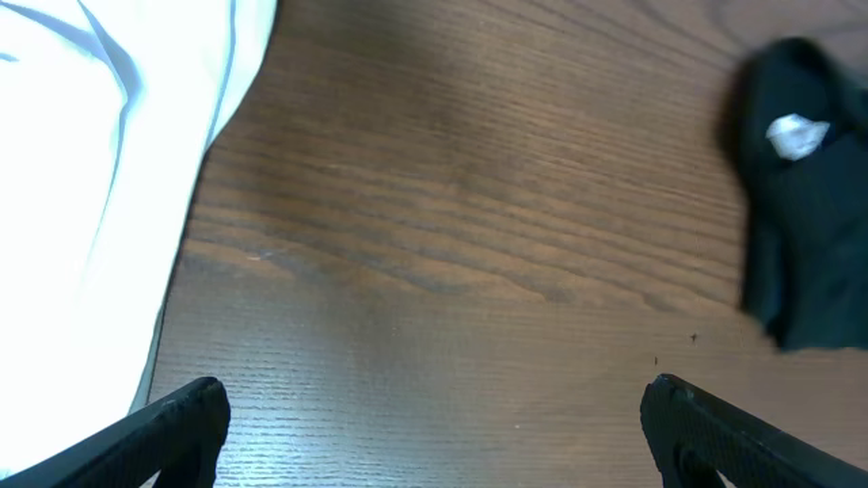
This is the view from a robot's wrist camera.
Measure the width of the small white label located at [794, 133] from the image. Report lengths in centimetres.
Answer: Best guess: 4.2 centimetres.
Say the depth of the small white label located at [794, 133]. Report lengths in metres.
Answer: About 0.341 metres from the camera.
